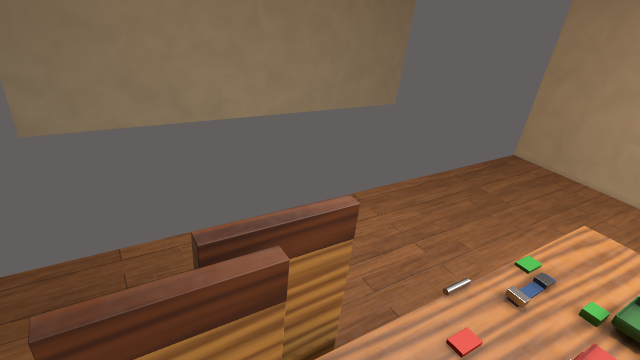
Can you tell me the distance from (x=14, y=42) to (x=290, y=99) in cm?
313.9

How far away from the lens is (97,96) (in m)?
4.040

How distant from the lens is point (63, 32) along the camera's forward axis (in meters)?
3.635

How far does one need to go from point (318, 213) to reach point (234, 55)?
14.326ft

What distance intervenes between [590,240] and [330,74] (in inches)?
181.88

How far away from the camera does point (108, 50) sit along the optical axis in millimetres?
3902

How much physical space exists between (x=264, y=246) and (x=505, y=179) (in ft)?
13.329

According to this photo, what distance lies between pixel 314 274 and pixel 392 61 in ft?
19.061

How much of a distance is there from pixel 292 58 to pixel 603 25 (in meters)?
3.604

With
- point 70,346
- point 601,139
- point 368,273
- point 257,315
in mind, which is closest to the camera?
point 70,346

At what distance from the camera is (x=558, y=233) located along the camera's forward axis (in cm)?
320.3

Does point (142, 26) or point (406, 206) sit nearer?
point (406, 206)

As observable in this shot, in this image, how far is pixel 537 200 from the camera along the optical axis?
12.226 feet

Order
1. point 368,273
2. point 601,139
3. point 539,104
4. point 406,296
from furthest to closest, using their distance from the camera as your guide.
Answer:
1. point 539,104
2. point 601,139
3. point 368,273
4. point 406,296

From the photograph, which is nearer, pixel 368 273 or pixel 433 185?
pixel 368 273

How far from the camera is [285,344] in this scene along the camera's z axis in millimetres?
902

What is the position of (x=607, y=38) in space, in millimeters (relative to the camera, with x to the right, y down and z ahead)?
(3004, -1479, 3766)

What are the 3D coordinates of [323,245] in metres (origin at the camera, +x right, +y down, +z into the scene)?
(0.008, 0.146, 0.805)

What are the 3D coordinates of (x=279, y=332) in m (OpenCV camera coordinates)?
(-0.079, 0.296, 0.700)

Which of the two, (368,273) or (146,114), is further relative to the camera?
(146,114)

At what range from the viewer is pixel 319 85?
217.20 inches

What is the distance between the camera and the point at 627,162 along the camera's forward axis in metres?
3.804

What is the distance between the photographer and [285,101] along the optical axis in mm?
5330
